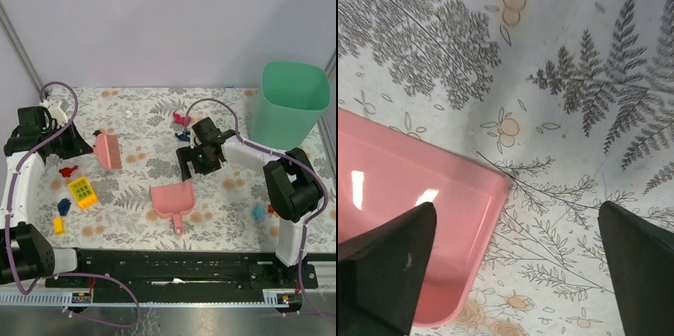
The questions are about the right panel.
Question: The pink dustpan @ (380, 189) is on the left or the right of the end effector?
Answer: Left

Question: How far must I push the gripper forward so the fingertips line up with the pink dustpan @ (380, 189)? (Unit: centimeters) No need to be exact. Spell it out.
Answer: Four centimetres

